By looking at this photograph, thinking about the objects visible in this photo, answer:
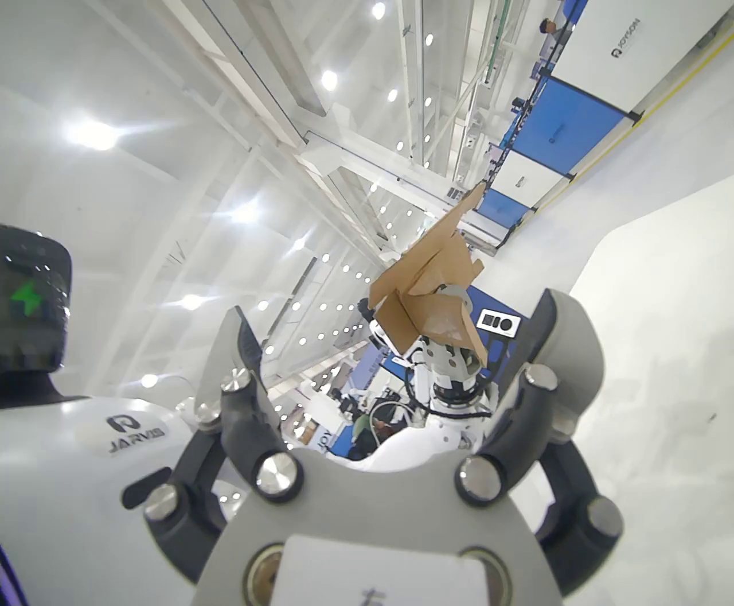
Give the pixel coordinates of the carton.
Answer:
[426,282]

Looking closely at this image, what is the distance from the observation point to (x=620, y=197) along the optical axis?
2387 mm

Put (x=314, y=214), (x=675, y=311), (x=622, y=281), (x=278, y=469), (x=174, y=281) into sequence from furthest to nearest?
(x=314, y=214) > (x=174, y=281) > (x=622, y=281) > (x=675, y=311) > (x=278, y=469)

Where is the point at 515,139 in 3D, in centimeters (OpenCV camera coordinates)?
(207.7, -224.7, 416.9)

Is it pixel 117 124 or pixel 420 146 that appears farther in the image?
pixel 420 146

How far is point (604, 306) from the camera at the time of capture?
56.4cm

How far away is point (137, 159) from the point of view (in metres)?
3.233

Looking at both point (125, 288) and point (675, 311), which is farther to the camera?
point (125, 288)

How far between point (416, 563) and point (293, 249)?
248.83 inches

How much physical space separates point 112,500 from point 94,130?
4369 mm

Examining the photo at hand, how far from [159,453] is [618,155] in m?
4.332

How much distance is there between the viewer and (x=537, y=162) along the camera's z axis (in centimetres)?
435.5

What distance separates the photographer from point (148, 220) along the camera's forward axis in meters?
3.691

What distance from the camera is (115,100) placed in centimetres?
277.3

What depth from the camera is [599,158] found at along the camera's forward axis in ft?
11.604

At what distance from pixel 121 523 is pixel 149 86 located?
4.508 metres

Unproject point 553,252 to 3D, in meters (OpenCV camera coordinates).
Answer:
(2.037, -0.402, 3.216)

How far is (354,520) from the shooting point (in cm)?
5.2
